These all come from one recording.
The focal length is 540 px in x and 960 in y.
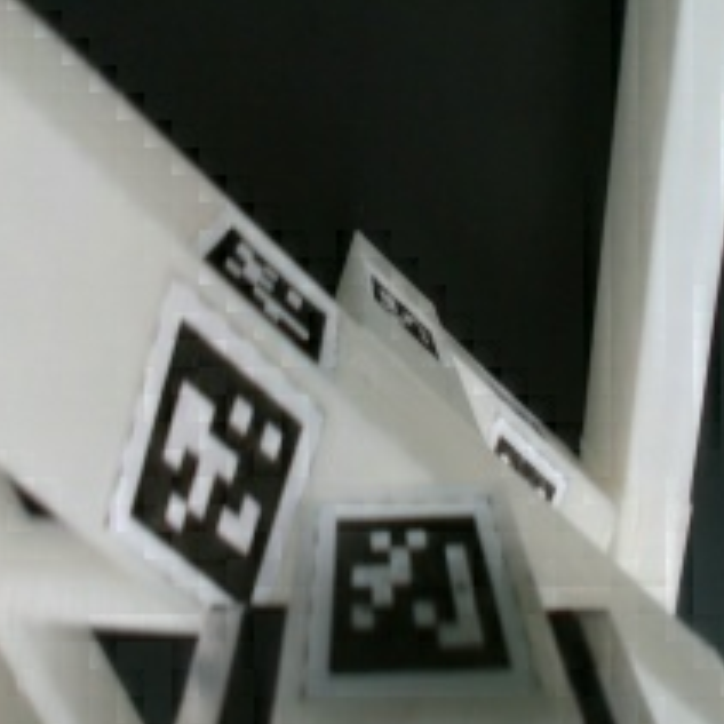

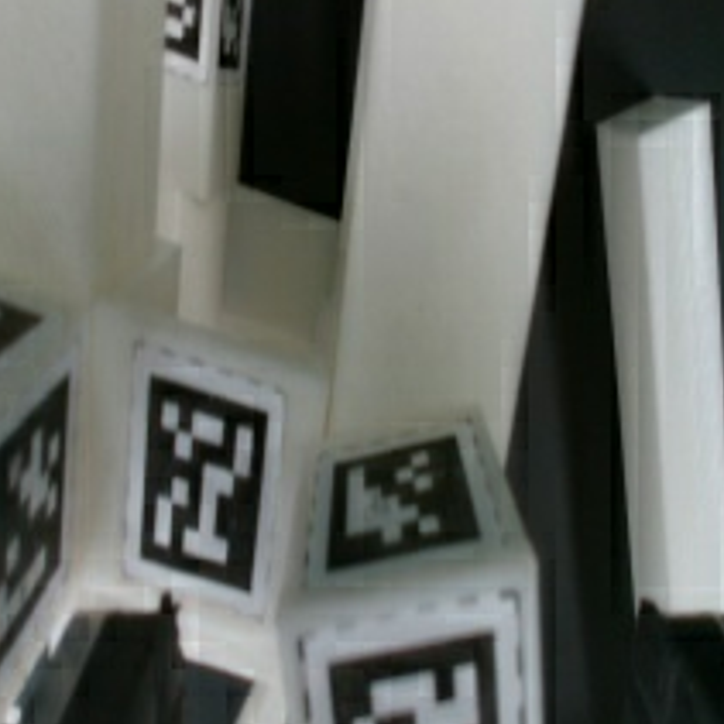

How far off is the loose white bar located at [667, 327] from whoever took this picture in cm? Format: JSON {"result_cm": 16.0}
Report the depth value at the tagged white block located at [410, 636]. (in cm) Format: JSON {"result_cm": 6.4}
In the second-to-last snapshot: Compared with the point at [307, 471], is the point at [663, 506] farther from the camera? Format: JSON {"result": true}
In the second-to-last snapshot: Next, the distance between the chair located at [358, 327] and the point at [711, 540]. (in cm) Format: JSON {"result_cm": 15.7}
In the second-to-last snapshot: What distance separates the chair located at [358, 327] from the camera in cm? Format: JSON {"result_cm": 10.6}
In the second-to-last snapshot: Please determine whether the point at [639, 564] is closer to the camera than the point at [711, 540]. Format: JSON {"result": true}
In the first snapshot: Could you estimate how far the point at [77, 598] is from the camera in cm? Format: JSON {"result_cm": 9.5}
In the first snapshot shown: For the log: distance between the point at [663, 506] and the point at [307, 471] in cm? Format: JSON {"result_cm": 12.1}
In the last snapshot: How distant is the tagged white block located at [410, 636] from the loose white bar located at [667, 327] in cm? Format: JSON {"result_cm": 13.0}
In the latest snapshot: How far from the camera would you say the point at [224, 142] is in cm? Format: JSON {"result_cm": 16.9}
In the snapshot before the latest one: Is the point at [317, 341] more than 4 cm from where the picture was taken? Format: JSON {"result": true}
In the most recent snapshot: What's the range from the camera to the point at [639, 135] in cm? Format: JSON {"result_cm": 15.4}
